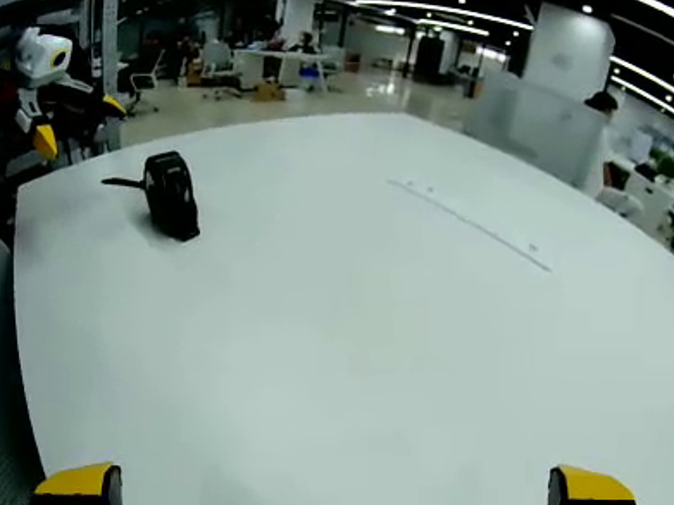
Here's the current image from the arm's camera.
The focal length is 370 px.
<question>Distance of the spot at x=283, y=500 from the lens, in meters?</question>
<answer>roughly 0.176 m</answer>
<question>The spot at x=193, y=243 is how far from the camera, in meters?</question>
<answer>roughly 0.368 m</answer>
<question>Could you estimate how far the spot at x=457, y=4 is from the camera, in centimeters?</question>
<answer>roughly 476.3 cm</answer>
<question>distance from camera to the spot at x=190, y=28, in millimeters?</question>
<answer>roughly 4525 mm</answer>
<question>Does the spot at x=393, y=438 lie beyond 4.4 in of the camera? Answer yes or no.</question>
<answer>yes</answer>
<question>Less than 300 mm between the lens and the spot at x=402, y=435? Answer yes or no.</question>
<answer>yes</answer>
